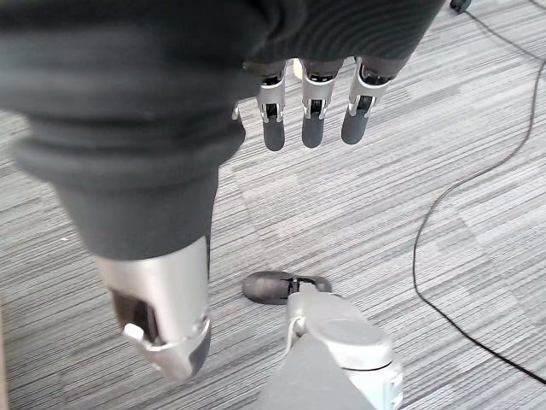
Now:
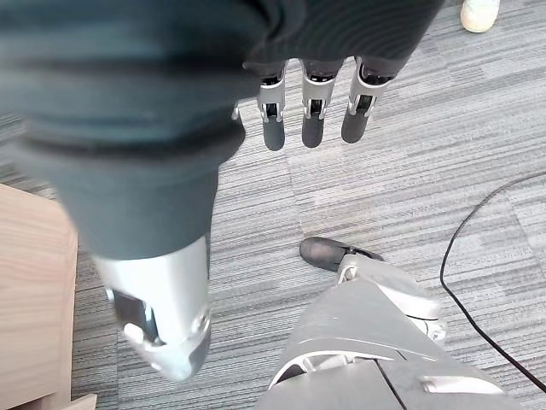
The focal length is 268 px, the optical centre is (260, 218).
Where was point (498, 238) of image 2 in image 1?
[451, 242]
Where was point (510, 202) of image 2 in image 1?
[454, 206]
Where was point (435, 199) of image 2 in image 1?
[391, 214]
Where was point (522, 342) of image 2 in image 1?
[494, 336]
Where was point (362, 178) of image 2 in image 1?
[320, 203]
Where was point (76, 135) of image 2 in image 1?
on the gripper
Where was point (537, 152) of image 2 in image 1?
[466, 159]
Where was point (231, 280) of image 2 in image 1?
hidden
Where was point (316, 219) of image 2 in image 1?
[283, 252]
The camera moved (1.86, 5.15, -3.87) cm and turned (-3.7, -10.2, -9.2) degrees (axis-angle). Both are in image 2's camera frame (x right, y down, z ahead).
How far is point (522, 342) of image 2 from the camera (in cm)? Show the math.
In image 1: (494, 336)
Lens distortion: small
Without the rotation = (494, 336) rotated by (3.7, 10.2, 9.2) degrees = (557, 381)
Parallax in y = 381 − 342 = 39 px
Pixels from centre = 381 − 218 = 163 px
Depth = (focal length × move down − pixels from centre × move ahead) ÷ parallax = (268 × 5.15 − 163 × (-3.87)) ÷ 39 = (1380.2 − (-630.81)) ÷ 39 = 2011.01 ÷ 39 = 51.6 cm
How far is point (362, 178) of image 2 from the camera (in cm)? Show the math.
In image 1: (320, 203)
Lens distortion: small
Without the rotation = (320, 203) rotated by (3.7, 10.2, 9.2) degrees = (376, 199)
Parallax in y = 199 − 178 = 21 px
Pixels from centre = 199 − 218 = -19 px
Depth = (focal length × move down − pixels from centre × move ahead) ÷ parallax = (268 × 5.15 − (-19) × (-3.87)) ÷ 21 = (1380.2 − 73.53) ÷ 21 = 1306.67 ÷ 21 = 62.2 cm
